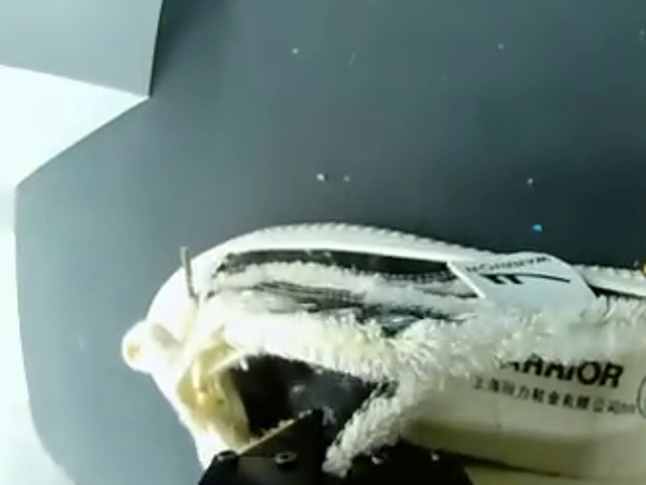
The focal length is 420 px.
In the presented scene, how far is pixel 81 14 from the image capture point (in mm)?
220

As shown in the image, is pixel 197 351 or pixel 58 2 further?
pixel 58 2

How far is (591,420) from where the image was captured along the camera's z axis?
0.11 metres

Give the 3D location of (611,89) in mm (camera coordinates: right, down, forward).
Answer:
(111, -61, 125)

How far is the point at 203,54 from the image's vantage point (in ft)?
0.81

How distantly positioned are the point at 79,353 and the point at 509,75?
16.08 inches

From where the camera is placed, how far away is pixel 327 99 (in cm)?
19.5

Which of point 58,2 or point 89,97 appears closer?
point 58,2

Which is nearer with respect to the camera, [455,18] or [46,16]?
[455,18]

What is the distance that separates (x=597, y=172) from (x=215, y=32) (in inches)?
9.21

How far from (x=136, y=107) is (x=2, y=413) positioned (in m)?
1.41

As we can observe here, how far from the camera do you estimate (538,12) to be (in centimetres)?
13.9

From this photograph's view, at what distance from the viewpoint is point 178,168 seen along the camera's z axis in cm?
25.6

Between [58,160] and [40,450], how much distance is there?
137.3 centimetres

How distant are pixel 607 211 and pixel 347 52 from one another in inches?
5.43

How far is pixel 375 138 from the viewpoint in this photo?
0.595ft

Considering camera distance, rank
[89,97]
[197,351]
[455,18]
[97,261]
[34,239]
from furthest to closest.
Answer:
[34,239] > [97,261] > [89,97] > [455,18] > [197,351]

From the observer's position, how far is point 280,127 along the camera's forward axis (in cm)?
21.1

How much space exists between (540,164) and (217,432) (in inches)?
5.93

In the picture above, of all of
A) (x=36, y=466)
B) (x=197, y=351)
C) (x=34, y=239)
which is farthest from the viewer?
(x=36, y=466)

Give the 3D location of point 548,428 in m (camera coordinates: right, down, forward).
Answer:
(0.077, 0.063, 0.117)

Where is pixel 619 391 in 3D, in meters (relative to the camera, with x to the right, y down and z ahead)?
(0.098, 0.048, 0.106)

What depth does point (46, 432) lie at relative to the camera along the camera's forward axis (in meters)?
0.45
